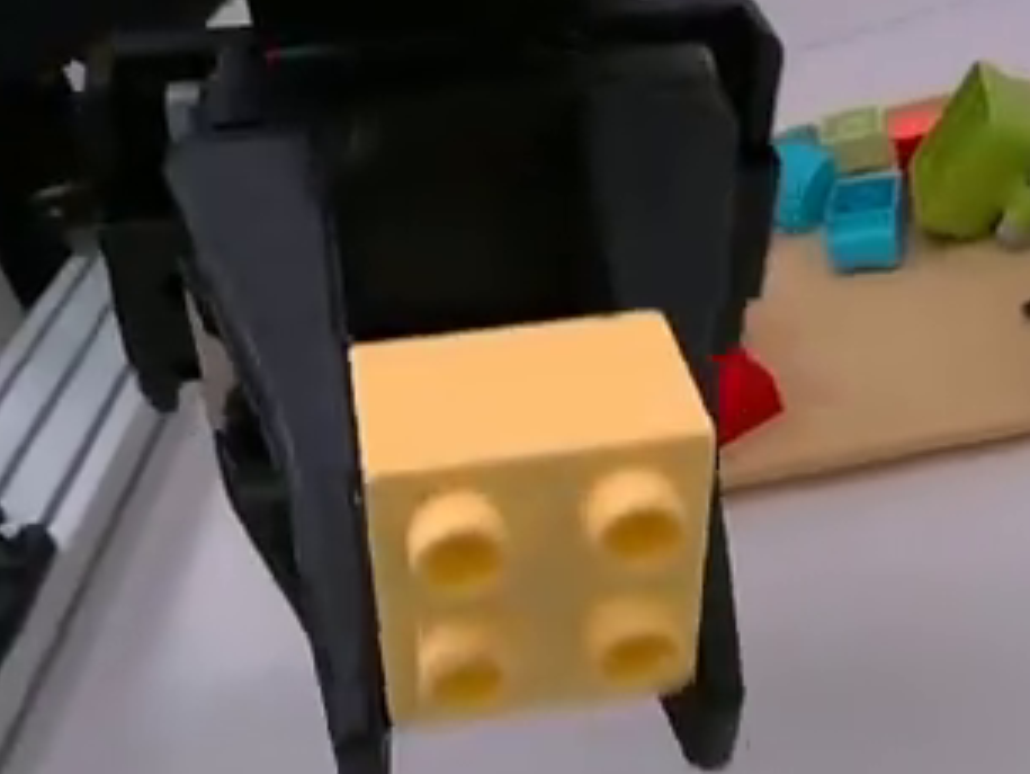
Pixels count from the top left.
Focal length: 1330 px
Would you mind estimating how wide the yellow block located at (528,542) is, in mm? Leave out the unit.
31

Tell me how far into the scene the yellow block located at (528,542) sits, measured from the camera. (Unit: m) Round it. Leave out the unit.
0.12

